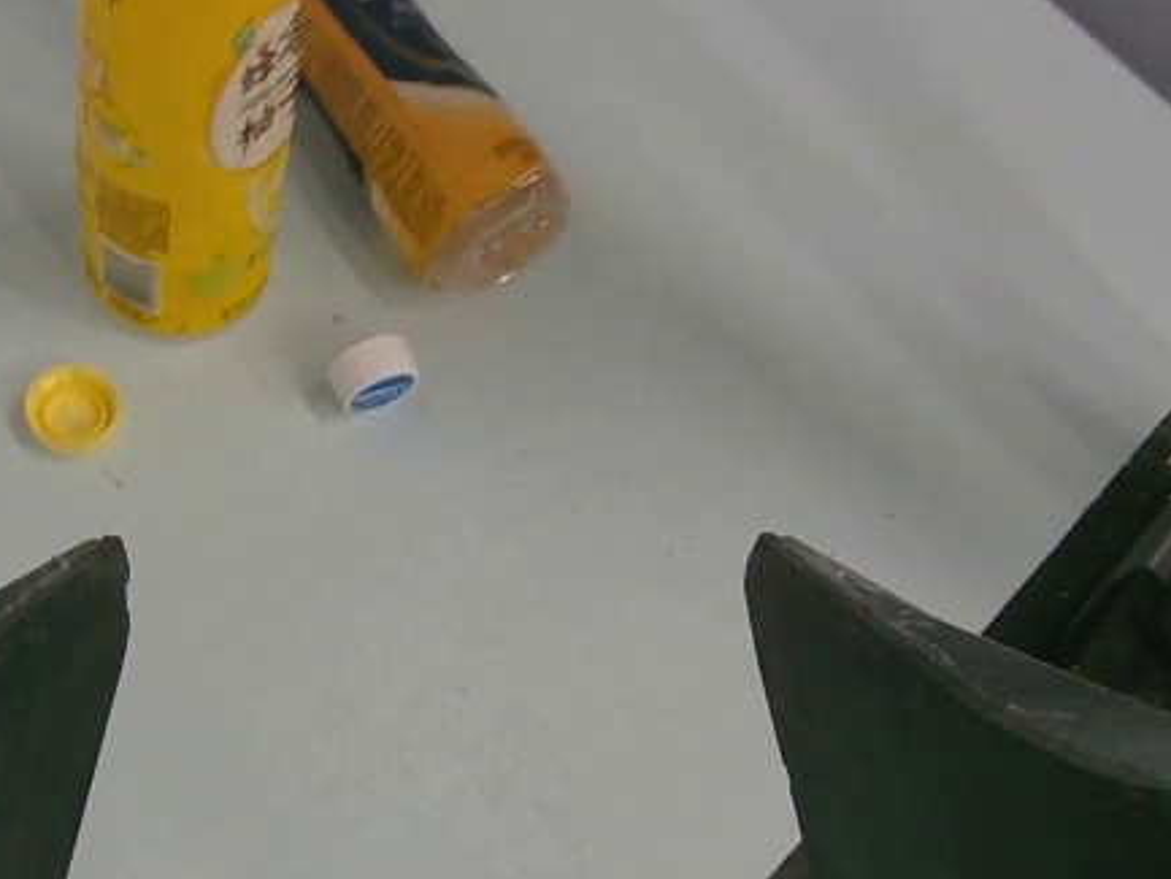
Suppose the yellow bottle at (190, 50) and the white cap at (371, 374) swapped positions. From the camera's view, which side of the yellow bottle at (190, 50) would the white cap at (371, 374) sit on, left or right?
Left

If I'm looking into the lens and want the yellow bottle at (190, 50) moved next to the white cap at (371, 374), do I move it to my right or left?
Left

